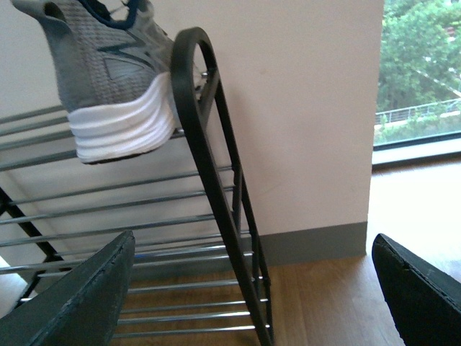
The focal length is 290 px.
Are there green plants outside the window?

Yes, green foliage can be seen through the window.

Does the end effector need a leftward or rightward shift to align with the point seen at (116,80)?

left

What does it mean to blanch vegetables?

Boil briefly, then chill in ice water.

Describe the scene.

A black metal rack with horizontal bars stands on a brown surface near a pale wall, with a grey and white item on it. A window on the right looks out onto greenery. Two dark gripper fingers show at the lower edges of the view.

Would moving the gripper 0.09 m in its pointing direction leave it still before the point seen at (116,80)? Reply YES or NO.

YES

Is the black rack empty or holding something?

The black rack is holding a grey and white item near its top.

